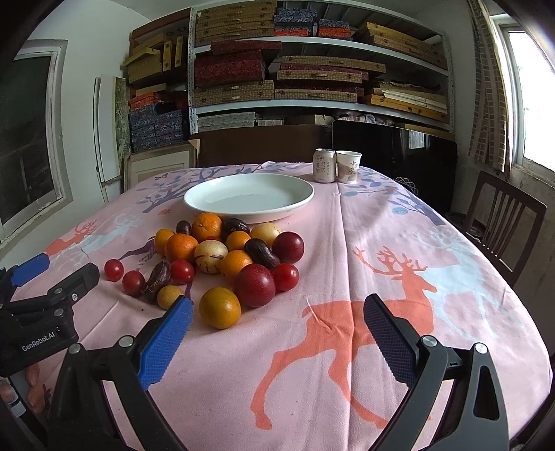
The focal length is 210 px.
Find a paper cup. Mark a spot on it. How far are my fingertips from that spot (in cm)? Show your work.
Where the fingertips would meet: pixel (280, 295), depth ≈ 12.9 cm
Paper cup: pixel (349, 167), depth ≈ 52.6 cm
Ahead = object depth − fingertip depth = 52.6 − 12.9 = 39.7 cm
Right of the fingertips ≈ 18.5 cm
Down from the fingertips ≈ -22.1 cm
Total distance = √(ahead² + right² + down²) = √(39.7² + 18.5² + (-22.1)²) = 49.1 cm
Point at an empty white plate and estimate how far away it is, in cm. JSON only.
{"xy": [250, 197], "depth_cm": 45.3}
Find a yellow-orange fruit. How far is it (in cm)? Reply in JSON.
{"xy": [219, 307], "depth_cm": 16.3}
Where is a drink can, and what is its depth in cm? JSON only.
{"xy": [324, 170], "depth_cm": 54.5}
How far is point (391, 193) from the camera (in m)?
0.447
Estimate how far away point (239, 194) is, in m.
0.470
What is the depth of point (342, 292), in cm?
21.0
